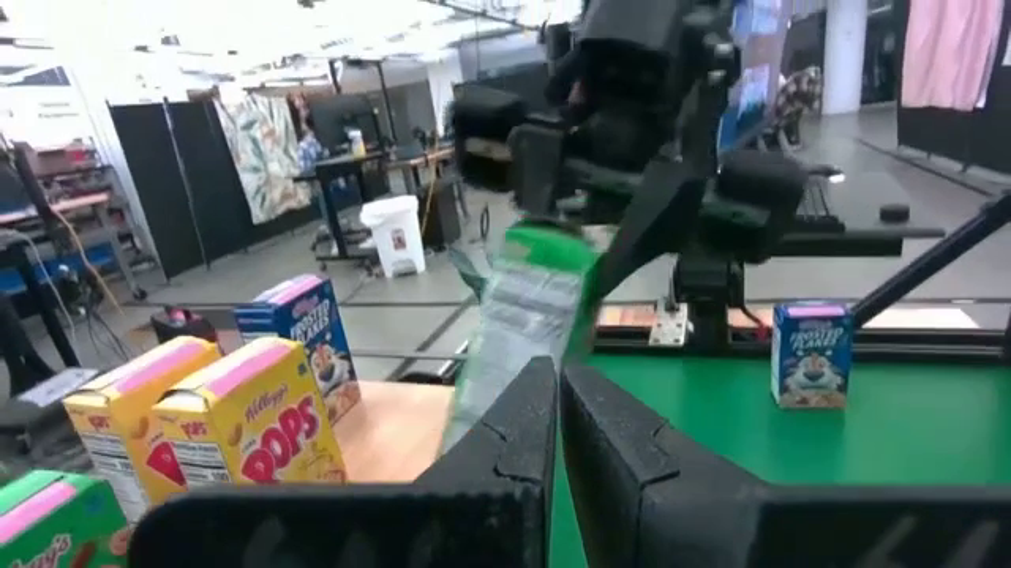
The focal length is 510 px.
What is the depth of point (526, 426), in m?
0.073
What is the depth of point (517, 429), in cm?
7.2
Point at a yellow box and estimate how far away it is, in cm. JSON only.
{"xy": [240, 415], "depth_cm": 26.9}
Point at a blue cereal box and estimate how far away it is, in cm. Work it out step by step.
Position in the image: (293, 313)
Endpoints: (275, 286), (340, 416)
Span in pixels = √((340 − 275)² + (416 − 286)²) = 145 px
Physical span ≈ 12.6 cm
Distance = focal length × physical span ÷ span in pixels = 510 × 12.6 ÷ 145 = 44.3 cm
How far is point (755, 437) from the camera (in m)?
0.568
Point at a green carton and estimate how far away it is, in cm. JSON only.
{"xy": [65, 529], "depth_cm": 19.6}
